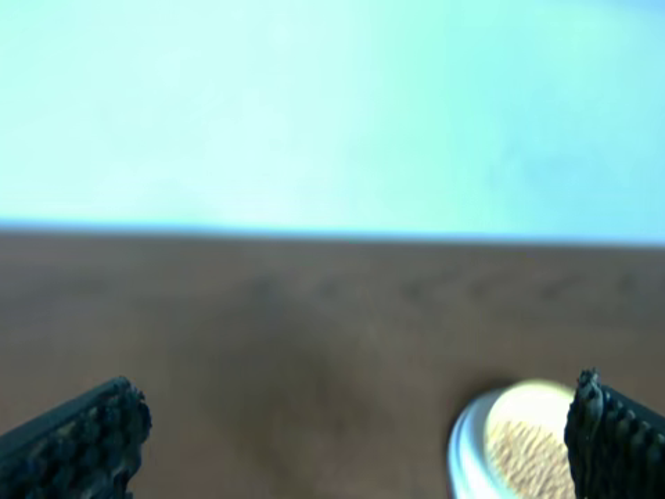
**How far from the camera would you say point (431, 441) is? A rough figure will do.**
18 in.

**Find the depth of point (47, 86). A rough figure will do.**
19 in.

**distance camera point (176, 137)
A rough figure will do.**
21 in.

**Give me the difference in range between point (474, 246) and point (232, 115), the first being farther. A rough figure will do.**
6 in.

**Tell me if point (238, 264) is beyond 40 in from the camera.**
No.

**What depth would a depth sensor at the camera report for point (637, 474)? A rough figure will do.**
3 in.

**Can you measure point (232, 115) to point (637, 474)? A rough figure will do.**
20 in.

